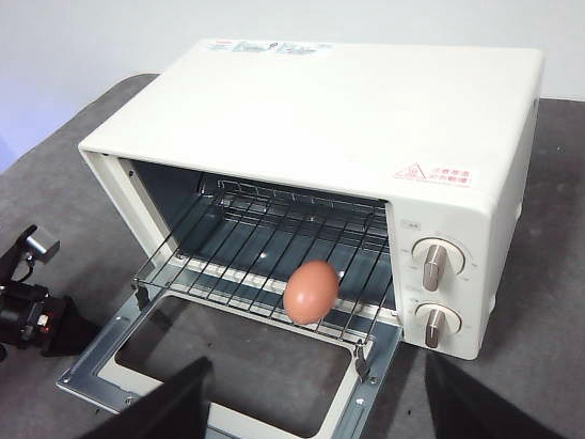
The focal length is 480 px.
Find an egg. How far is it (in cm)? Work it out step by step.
Position in the image: (311, 293)
Endpoints: (310, 261), (310, 323)
Size in pixels = 323 - 261 = 62 px
Real size ≈ 5.6 cm
Distance from the camera = focal length * real size / size in pixels = 480 * 5.6 / 62 = 43.4 cm
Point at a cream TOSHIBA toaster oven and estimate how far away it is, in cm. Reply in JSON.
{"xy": [265, 157], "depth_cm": 36.3}
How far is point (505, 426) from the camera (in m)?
0.08
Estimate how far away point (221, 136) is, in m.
0.39
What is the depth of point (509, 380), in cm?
42.9
